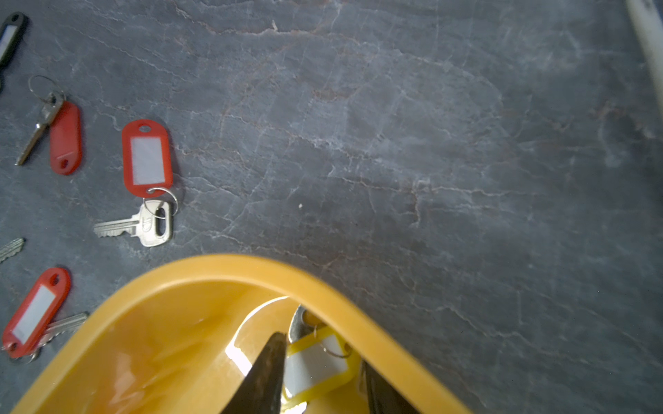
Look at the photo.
> Is the red tag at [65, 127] positioned left of the gripper?
[A] Yes
[B] No
A
> Is the red-tagged key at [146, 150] positioned on the right of my jaws?
[A] Yes
[B] No
B
> Considering only up and down in the image, which one takes the gripper away from the red tag?
[A] up
[B] down
B
